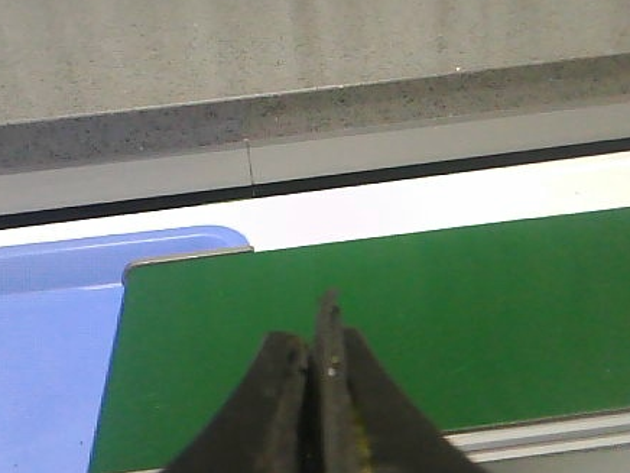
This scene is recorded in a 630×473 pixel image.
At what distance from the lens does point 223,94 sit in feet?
1.860

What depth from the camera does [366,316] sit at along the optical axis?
380mm

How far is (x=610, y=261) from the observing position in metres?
0.401

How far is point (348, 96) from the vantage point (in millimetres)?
571

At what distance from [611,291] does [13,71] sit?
1.761ft

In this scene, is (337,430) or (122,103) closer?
(337,430)

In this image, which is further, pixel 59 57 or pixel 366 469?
pixel 59 57

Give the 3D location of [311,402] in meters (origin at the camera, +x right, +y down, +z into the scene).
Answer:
(-0.001, 0.023, 0.099)

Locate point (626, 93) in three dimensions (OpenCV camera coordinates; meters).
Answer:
(0.260, -0.120, 0.594)

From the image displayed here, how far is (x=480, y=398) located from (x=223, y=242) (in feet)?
0.802

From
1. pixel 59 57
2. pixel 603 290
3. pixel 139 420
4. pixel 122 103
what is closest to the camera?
pixel 139 420

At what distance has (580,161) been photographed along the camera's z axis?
62.2 centimetres

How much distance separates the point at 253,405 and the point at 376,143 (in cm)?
53.0

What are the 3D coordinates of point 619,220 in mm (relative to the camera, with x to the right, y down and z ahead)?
(183, -10, 431)

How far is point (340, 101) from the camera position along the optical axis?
0.573m

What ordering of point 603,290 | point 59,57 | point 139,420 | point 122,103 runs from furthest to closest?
point 59,57 → point 122,103 → point 603,290 → point 139,420

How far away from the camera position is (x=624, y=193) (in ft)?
1.889

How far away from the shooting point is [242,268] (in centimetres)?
42.1

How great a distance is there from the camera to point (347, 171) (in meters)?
0.619

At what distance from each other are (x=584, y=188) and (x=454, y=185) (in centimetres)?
10.4

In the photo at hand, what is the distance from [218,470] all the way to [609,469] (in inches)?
13.69

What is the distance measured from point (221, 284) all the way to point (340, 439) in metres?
0.336

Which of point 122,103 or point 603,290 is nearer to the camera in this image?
point 603,290
